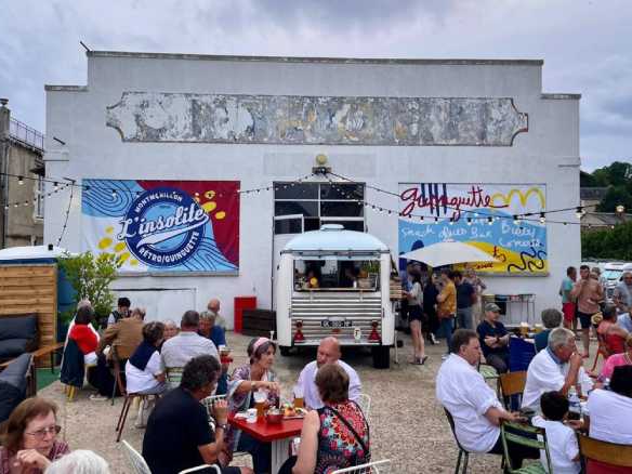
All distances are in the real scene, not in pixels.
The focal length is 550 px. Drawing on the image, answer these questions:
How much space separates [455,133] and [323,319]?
9588 millimetres

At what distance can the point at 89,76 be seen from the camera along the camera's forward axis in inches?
665

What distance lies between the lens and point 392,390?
9.08 meters

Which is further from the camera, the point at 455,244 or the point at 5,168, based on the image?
the point at 5,168

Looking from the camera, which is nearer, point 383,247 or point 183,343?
point 183,343

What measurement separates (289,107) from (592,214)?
1845 inches

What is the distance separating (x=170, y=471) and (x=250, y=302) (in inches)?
505

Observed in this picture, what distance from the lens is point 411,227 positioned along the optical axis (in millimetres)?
17207

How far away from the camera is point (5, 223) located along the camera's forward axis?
25.0 metres

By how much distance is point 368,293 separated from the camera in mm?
10473

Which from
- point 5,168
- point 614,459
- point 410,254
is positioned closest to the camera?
point 614,459

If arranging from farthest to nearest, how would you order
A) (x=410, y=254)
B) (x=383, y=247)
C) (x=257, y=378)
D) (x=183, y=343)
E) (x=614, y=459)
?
(x=410, y=254) → (x=383, y=247) → (x=183, y=343) → (x=257, y=378) → (x=614, y=459)

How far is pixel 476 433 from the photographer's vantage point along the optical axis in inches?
183

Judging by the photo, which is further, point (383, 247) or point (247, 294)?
point (247, 294)

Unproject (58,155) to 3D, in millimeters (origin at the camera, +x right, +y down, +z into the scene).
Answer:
(-7755, -2465, 16546)

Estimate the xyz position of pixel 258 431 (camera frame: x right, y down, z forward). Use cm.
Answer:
(-45, 152, 429)

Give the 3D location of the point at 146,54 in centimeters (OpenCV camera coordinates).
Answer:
(-523, -563, 1691)

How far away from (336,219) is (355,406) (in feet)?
44.8

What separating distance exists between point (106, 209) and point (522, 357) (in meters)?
13.3

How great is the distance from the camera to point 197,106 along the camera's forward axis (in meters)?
17.1

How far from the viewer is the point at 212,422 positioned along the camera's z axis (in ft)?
15.9

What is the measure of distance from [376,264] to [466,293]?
326 cm

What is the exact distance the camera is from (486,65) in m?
17.5
